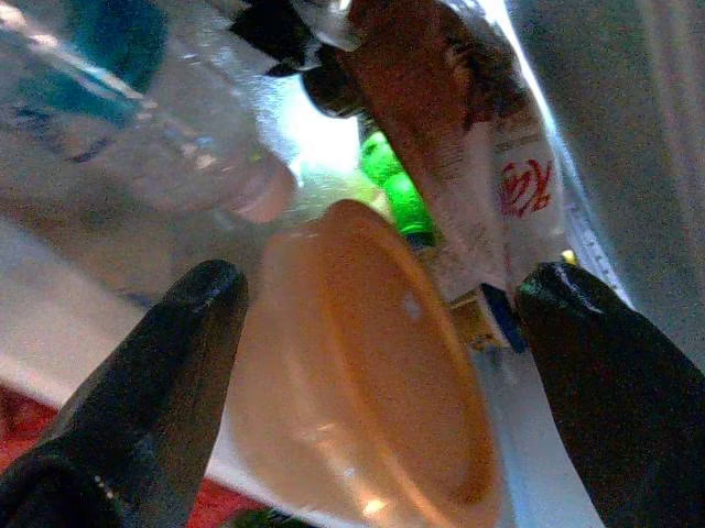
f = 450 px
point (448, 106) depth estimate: 32.7 cm.
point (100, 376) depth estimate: 6.3 cm.
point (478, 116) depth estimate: 32.5 cm.
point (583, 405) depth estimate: 7.7 cm.
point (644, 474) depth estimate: 6.3 cm.
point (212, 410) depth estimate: 7.8 cm.
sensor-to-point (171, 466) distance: 6.3 cm.
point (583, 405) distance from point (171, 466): 6.7 cm.
